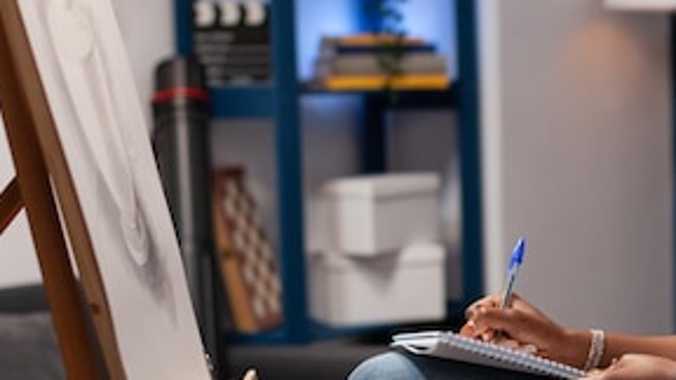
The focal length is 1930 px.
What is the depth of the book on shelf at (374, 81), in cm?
419.9
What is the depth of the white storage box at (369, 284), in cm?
424.2
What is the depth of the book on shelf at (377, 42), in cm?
421.9
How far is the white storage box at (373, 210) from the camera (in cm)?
422.3
